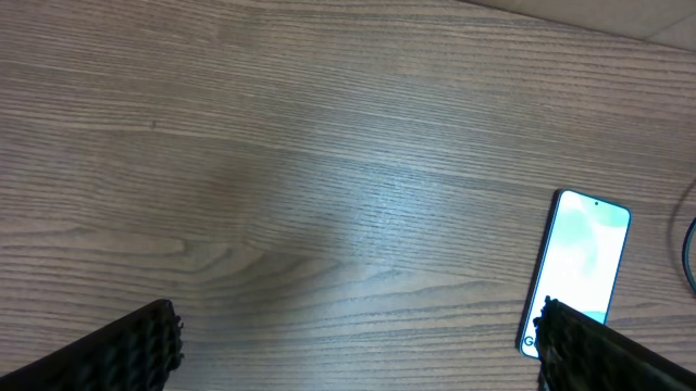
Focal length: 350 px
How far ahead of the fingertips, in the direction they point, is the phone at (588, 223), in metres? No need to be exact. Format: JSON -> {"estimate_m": 0.21}
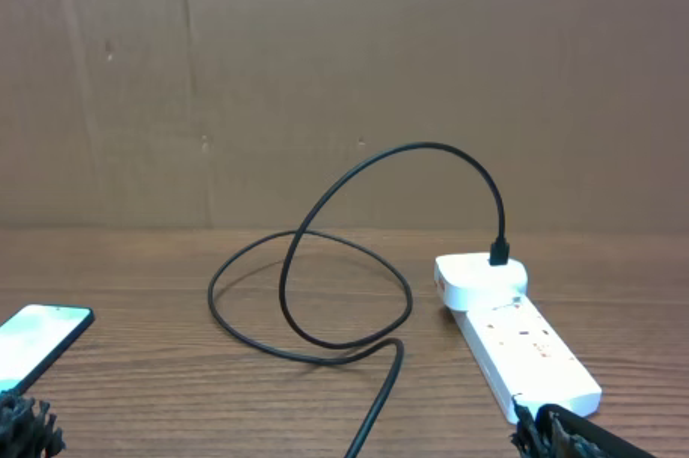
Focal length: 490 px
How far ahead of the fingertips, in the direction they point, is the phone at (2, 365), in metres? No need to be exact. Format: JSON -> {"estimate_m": 0.24}
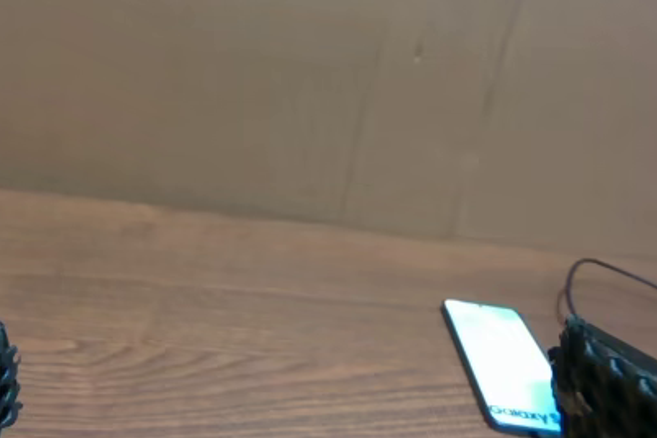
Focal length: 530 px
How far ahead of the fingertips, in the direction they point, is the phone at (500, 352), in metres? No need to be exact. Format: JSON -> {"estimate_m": 0.27}
